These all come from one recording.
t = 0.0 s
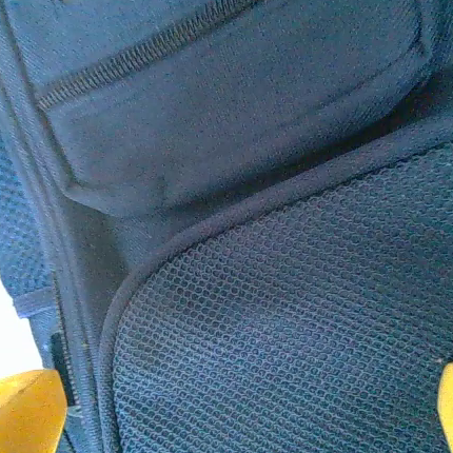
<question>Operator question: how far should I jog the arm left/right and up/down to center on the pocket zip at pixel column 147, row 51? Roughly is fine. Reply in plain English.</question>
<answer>Needs 0.03 metres left and 0.07 metres up to point at the pocket zip at pixel column 147, row 51.</answer>
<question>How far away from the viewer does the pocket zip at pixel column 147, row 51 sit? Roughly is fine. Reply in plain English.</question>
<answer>Around 0.12 metres.</answer>
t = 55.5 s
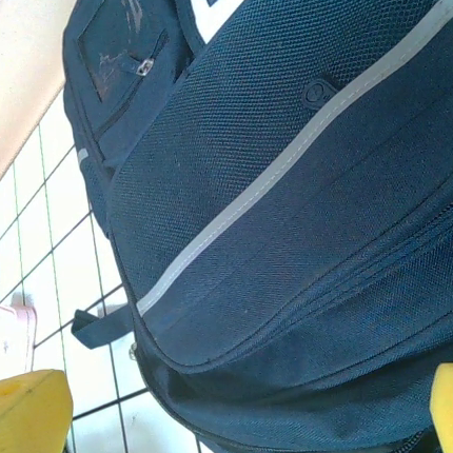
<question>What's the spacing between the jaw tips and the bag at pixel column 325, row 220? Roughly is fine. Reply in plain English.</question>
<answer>0.09 metres away.</answer>
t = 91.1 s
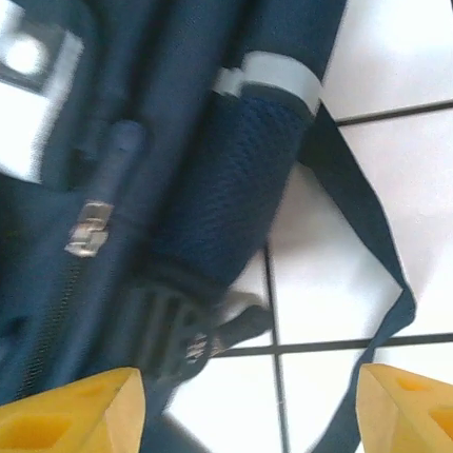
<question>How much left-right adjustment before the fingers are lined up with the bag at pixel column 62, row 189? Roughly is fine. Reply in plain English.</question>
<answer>0.06 metres left.</answer>
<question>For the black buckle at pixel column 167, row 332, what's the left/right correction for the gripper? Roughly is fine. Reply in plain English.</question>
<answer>Just about 0.03 metres left.</answer>
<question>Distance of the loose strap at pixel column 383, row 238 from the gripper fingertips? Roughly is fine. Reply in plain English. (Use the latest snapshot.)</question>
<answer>Something like 0.11 metres.</answer>
